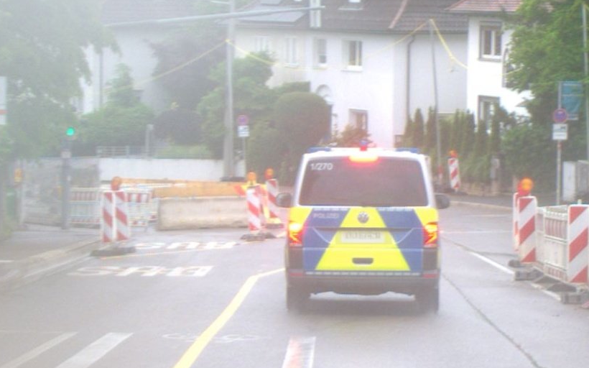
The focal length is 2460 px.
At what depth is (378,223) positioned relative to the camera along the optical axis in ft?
93.2

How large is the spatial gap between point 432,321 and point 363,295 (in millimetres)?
939

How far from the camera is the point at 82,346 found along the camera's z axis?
23.2 meters

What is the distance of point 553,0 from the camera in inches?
2902

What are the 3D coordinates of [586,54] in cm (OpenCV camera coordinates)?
(855, -377, 7244)

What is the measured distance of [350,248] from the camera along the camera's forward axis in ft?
93.4

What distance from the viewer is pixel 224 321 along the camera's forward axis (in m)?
28.0

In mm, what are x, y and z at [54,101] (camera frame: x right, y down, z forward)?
(-5152, -1746, 52655)

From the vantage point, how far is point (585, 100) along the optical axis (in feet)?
234

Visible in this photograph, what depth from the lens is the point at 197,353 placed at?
22.4 metres

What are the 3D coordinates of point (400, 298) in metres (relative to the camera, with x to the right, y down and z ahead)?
(1.22, 1.31, 28.41)

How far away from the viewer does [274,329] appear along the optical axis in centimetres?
2607

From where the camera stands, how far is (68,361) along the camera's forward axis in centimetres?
2096
